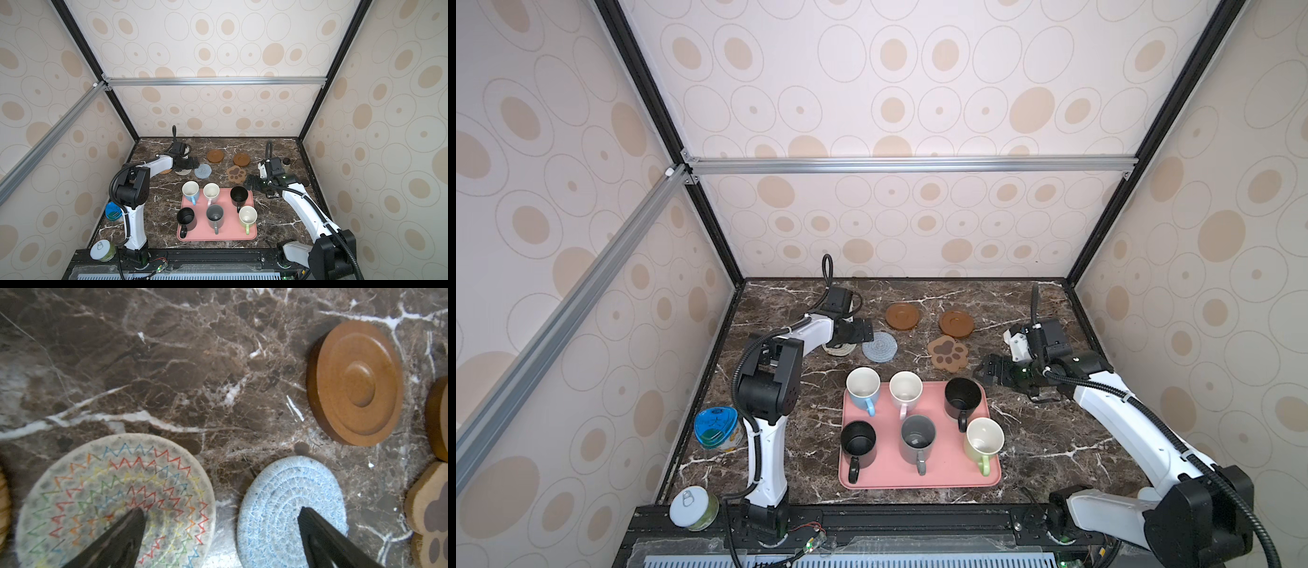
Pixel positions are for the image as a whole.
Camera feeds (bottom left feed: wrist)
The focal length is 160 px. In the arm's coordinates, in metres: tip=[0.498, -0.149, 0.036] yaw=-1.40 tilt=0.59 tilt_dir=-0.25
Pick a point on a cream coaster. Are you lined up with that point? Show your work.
Cream coaster: pixel (116, 498)
Where the gripper would land: (214, 508)
Gap right in the picture ≈ -0.061 m
Gap up in the picture ≈ 0.012 m
Picture right, in the arm's axes = (cos(yaw), sin(yaw)) = (cos(-1.40), sin(-1.40)) = (0.170, -0.985)
Picture up, in the arm's axes = (-sin(yaw), cos(yaw)) = (0.985, 0.170)
Move = gap right * picture right + gap up * picture up = -0.061 * (0.170, -0.985) + 0.012 * (0.985, 0.170) = (0.001, 0.062) m
New position = tip + move = (0.498, -0.149) + (0.001, 0.062) = (0.499, -0.087) m
Distance to move = sqrt(0.001^2 + 0.062^2) = 0.062 m
Lined up (within 0.02 m)? 0.062 >= 0.02, so no
